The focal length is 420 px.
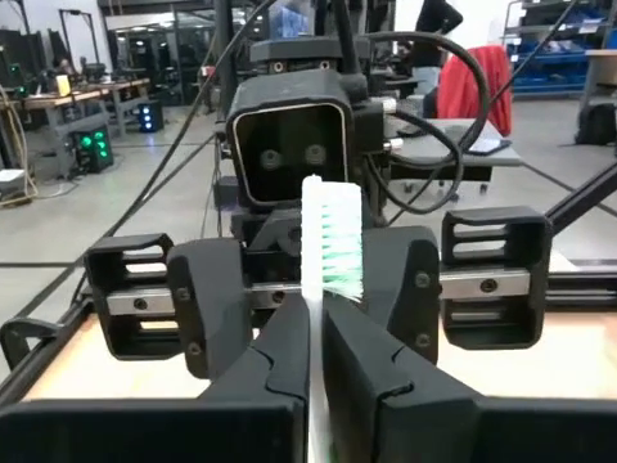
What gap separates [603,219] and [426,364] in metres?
3.48

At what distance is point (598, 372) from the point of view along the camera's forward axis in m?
0.46

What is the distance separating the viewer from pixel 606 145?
4.79 m

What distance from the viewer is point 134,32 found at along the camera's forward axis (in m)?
5.32

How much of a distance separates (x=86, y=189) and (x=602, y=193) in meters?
4.09

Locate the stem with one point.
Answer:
[314,373]

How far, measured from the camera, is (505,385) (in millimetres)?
439

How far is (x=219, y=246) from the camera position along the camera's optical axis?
0.15 meters

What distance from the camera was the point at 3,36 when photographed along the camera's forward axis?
3719mm

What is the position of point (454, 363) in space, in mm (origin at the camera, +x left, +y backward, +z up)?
(-158, -468, -145)

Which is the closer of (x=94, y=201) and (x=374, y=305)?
(x=374, y=305)

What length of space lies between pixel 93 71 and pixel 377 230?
5.95 metres

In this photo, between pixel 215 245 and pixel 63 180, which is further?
pixel 63 180

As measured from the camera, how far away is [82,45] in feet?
16.36

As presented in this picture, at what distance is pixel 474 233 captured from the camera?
6.89 inches

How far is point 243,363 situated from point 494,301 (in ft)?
0.46

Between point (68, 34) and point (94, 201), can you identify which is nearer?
point (94, 201)

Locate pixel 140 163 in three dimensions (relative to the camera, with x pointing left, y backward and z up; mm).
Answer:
(1897, -4546, 761)
